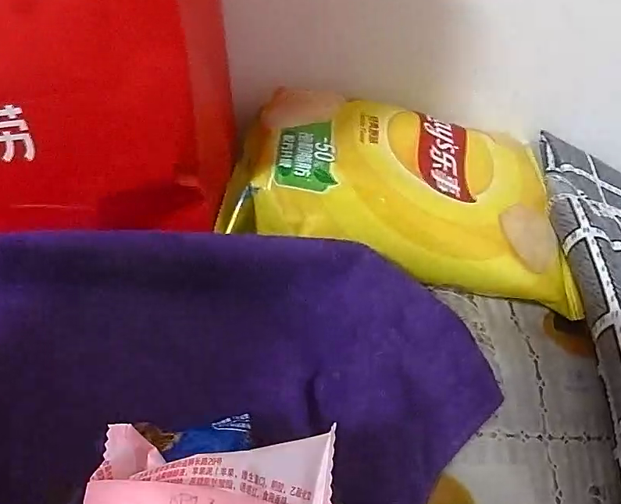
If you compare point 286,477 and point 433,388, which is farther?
point 433,388

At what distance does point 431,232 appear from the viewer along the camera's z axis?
21.9 centimetres

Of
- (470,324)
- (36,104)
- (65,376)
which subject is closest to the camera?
(36,104)

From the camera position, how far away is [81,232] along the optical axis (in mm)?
195

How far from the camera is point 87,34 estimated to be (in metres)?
0.137

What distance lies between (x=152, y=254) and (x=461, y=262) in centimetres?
13.8

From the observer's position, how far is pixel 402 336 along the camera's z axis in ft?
0.584

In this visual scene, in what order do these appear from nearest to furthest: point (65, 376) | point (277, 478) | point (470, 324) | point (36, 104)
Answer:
point (277, 478) → point (36, 104) → point (65, 376) → point (470, 324)

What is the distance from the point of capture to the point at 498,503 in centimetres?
16.2

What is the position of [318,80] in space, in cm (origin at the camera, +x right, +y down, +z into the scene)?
(0.9, -10.2, 27.6)

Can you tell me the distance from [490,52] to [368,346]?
20.0cm

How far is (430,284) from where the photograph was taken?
229mm

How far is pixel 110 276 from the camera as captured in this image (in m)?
0.202

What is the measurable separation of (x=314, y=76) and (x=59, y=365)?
0.688ft

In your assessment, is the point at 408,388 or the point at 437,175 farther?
the point at 437,175

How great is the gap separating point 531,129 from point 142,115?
0.249 m

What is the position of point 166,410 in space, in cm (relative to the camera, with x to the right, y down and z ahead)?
(-5.5, 6.0, 17.1)

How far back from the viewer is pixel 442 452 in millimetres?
162

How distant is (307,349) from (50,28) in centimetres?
15.3

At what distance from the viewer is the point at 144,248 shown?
0.195 metres

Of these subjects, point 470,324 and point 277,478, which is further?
point 470,324

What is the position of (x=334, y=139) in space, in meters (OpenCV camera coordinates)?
(0.013, -0.055, 0.232)

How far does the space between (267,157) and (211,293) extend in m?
0.068
